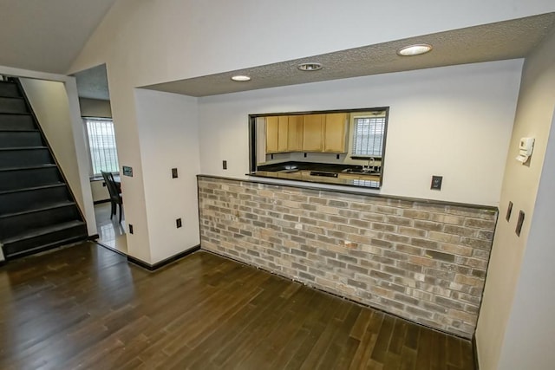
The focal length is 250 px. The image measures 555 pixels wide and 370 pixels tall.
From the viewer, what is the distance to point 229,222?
329 centimetres

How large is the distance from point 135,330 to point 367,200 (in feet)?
7.42

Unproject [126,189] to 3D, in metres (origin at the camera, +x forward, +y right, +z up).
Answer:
(3.10, -1.84, -0.05)

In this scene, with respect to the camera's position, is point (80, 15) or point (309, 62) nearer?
point (309, 62)

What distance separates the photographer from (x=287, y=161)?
5.50 metres

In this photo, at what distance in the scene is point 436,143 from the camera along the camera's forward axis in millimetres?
1941

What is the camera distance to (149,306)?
2443 mm

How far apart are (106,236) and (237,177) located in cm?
263

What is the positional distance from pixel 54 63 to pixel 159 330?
3.46 metres

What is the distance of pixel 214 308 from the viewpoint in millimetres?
2416

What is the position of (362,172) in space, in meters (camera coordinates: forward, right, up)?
(4.57, 1.53, 0.23)

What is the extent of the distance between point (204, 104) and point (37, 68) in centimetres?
213

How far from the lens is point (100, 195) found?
605 centimetres

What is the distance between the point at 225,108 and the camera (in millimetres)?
3051

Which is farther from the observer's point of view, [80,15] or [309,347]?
[80,15]

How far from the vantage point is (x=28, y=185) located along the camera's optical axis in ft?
12.6

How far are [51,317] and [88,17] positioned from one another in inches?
118

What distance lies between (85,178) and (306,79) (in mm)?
3650

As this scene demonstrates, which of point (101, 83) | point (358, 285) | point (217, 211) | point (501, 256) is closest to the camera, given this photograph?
point (501, 256)

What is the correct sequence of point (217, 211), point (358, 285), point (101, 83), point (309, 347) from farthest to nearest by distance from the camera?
1. point (101, 83)
2. point (217, 211)
3. point (358, 285)
4. point (309, 347)

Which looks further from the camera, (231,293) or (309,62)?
(231,293)

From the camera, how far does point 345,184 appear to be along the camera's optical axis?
2.41 m

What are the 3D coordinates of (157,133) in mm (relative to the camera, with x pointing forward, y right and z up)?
(2924, -1378, 587)
